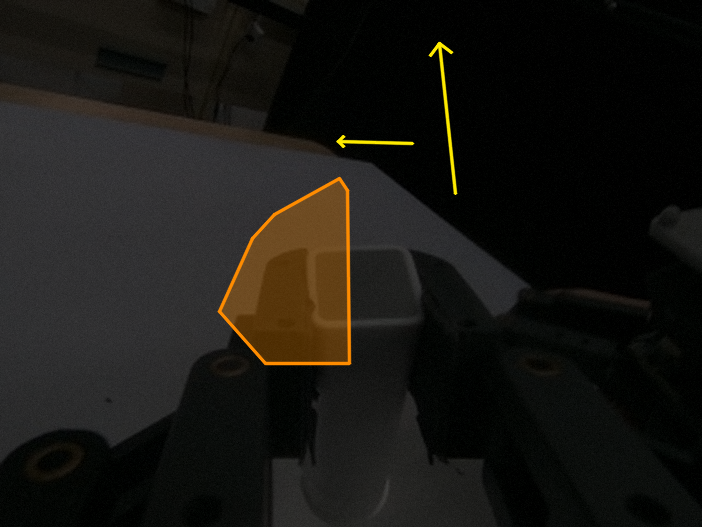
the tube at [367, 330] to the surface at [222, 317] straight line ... 18.2cm.
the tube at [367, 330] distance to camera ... 8.8cm.
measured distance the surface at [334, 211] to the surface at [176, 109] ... 136.9cm.
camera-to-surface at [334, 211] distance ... 46.2cm.
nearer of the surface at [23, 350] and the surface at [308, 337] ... The surface at [308, 337].
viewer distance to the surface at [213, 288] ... 27.1cm.
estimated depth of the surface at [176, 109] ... 159.6cm.
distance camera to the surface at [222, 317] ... 25.4cm.
